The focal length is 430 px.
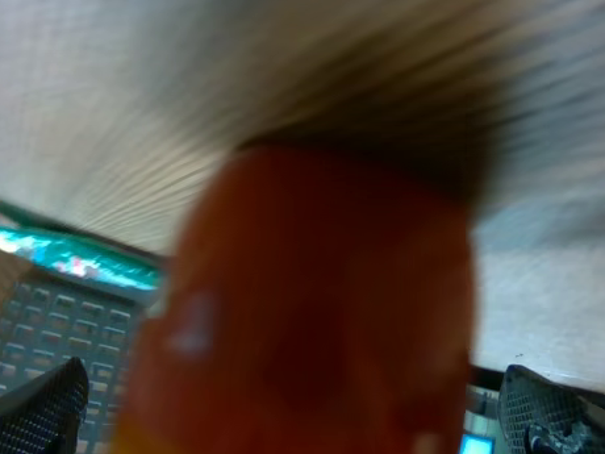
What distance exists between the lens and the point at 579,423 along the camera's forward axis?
70mm

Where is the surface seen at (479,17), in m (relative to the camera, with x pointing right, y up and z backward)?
(0.016, 0.019, -0.039)

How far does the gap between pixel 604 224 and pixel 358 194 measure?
1.64 inches

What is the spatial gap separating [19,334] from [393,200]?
567 mm

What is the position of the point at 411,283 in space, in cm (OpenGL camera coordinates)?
(1.6, -0.8, -6.4)

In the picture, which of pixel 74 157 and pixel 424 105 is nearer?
pixel 424 105

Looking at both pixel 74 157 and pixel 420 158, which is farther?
pixel 74 157

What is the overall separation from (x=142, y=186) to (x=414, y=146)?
0.282ft

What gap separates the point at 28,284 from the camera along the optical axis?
521 millimetres

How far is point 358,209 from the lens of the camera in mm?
65

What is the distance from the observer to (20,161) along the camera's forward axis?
0.133 meters

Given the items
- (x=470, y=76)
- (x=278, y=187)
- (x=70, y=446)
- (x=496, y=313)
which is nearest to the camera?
(x=470, y=76)

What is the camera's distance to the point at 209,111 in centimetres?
6.9

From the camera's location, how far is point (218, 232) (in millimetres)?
67

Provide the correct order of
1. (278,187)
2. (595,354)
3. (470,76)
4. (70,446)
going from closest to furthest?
(470,76)
(278,187)
(70,446)
(595,354)

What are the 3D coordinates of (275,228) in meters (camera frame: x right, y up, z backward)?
(-0.004, 0.000, -0.063)

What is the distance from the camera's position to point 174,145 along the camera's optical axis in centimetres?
8.7

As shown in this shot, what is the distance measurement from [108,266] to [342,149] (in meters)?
0.226

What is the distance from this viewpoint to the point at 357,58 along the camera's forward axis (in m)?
0.048

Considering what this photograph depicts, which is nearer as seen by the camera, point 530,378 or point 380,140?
point 380,140

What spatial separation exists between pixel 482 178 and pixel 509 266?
4.7 centimetres

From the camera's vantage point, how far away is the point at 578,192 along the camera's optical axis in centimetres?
6.3

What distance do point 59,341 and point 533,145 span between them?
57.6 centimetres
